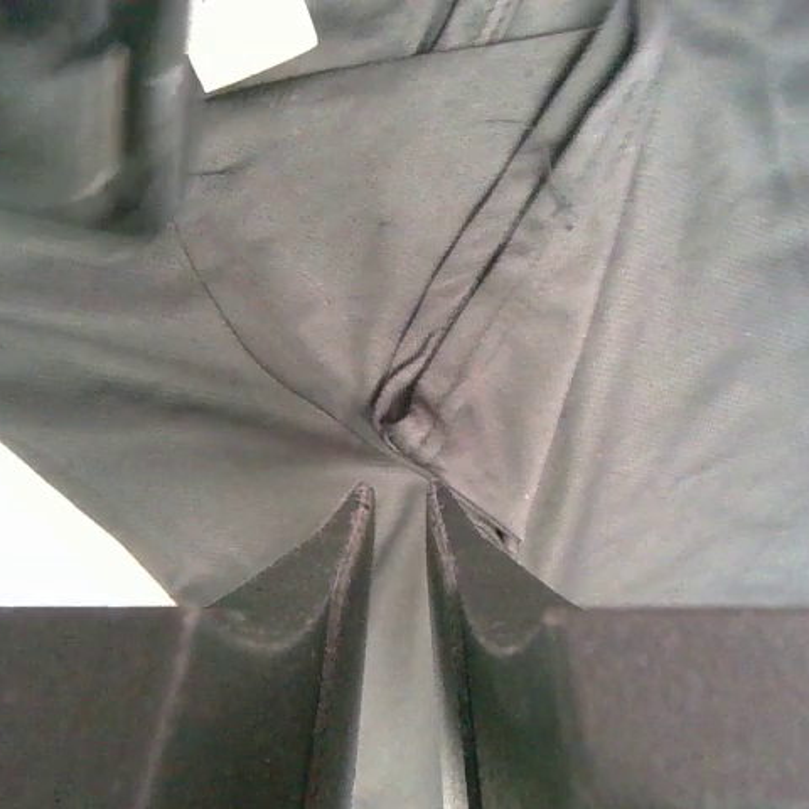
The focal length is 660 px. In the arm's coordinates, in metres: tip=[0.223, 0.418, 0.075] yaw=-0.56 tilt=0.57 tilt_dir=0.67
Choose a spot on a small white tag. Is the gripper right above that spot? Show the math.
Small white tag: pixel (238, 37)
Going straight down, the gripper lands at: (363, 415)
Error right in the image ≈ -0.029 m
Error up in the image ≈ 0.099 m
Image right, in the arm's axes = (cos(yaw), sin(yaw)) = (cos(-0.56), sin(-0.56)) = (0.847, -0.531)
Image up, in the arm's axes = (-sin(yaw), cos(yaw)) = (0.531, 0.847)
Move = error right × image right + error up × image up = -0.029 × (0.847, -0.531) + 0.099 × (0.531, 0.847) = (0.028, 0.099) m
Target = tip + move = (0.223, 0.418) + (0.028, 0.099) = (0.251, 0.517) m
Distance to move = √(0.028² + 0.099²) = 0.103 m
Lined up (within 0.02 m)? 0.103 ≥ 0.02, so no
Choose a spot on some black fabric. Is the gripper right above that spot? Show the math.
Black fabric: pixel (590, 265)
Going straight down, the gripper lands at: (363, 415)
Error right in the image ≈ 0.070 m
Error up in the image ≈ 0.043 m
Image right, in the arm's axes = (cos(yaw), sin(yaw)) = (cos(-0.56), sin(-0.56)) = (0.847, -0.531)
Image up, in the arm's axes = (-sin(yaw), cos(yaw)) = (0.531, 0.847)
Move = error right × image right + error up × image up = 0.070 × (0.847, -0.531) + 0.043 × (0.531, 0.847) = (0.082, -0.001) m
Target = tip + move = (0.223, 0.418) + (0.082, -0.001) = (0.305, 0.417) m
Distance to move = √(0.082² + (-0.001)²) = 0.082 m
Lined up (within 0.02 m)? 0.082 ≥ 0.02, so no
